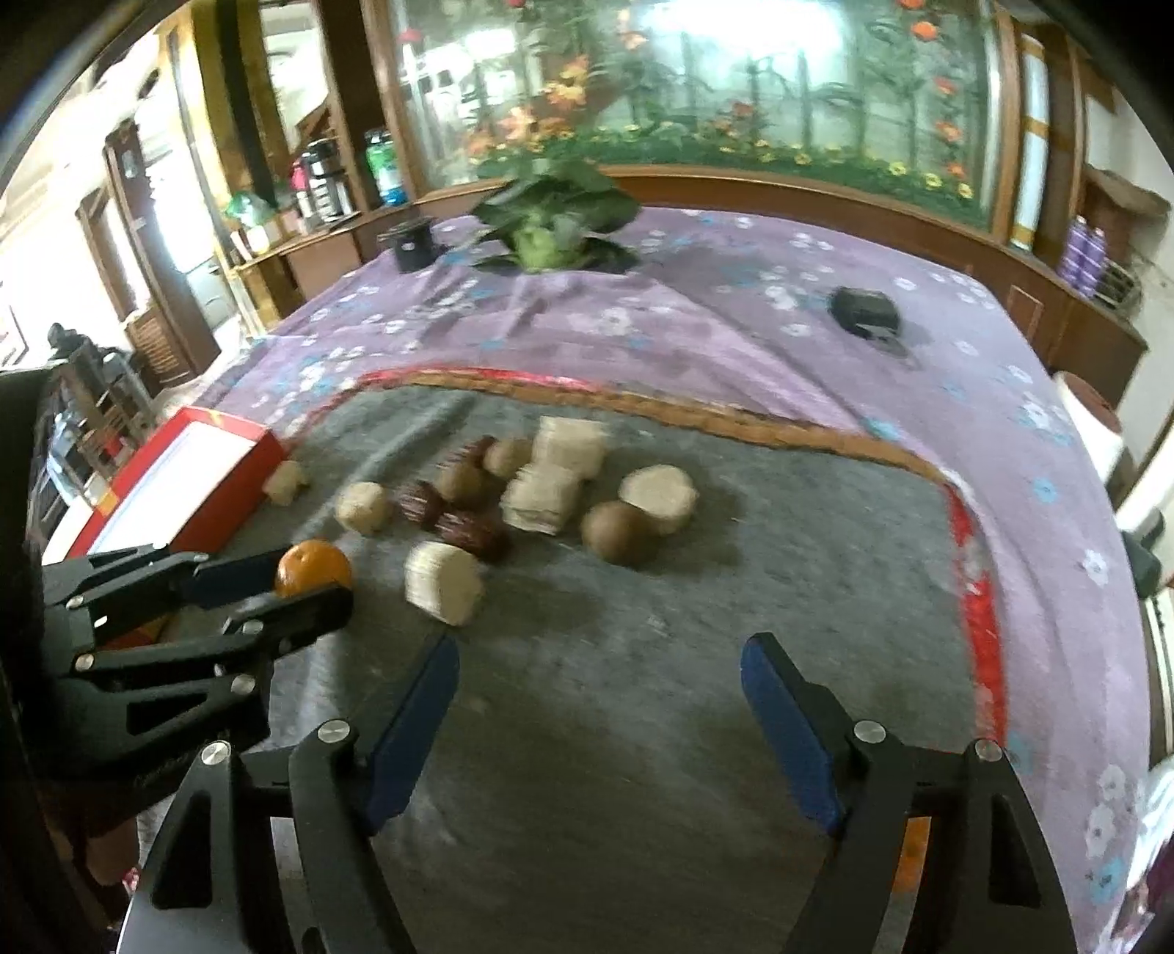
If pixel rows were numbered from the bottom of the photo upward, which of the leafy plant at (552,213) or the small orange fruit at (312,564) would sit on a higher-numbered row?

The leafy plant

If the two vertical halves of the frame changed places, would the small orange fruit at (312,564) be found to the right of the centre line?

Yes

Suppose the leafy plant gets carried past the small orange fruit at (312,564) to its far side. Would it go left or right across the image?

Left

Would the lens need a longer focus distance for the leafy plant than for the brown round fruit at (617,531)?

Yes

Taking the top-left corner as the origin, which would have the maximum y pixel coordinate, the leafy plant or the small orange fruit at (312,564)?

The small orange fruit

